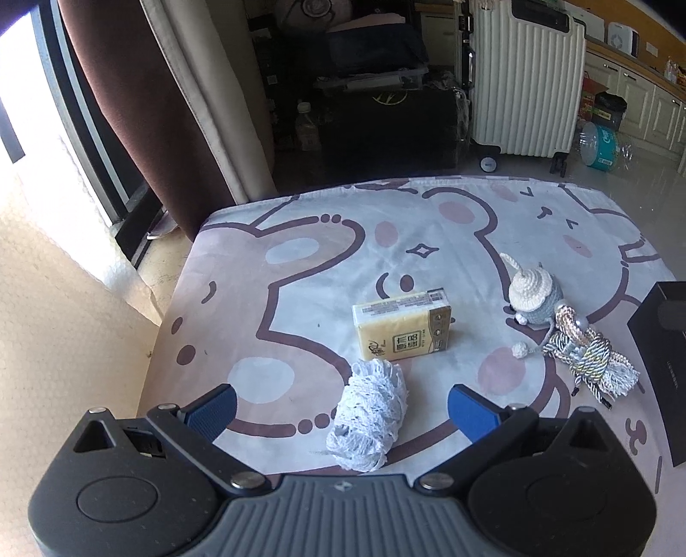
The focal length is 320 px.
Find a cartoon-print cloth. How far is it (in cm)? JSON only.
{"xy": [326, 266], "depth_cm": 35.0}
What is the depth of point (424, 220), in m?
0.381
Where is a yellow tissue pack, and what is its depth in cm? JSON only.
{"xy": [402, 329], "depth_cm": 23.5}
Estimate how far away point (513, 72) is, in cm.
54.8
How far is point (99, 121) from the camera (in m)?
0.337
